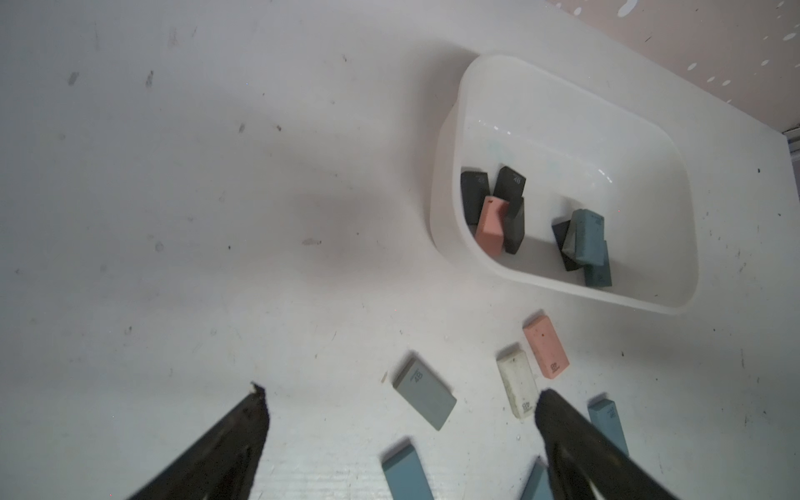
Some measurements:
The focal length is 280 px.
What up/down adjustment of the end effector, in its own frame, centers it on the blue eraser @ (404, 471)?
Down: 13 centimetres
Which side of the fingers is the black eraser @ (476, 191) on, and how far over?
Right: 7 centimetres
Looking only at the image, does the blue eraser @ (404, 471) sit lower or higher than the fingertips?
Lower
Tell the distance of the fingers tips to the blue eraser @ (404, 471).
13 centimetres
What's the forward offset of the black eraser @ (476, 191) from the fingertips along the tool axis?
18 centimetres
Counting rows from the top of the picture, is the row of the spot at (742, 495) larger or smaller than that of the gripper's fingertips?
Larger
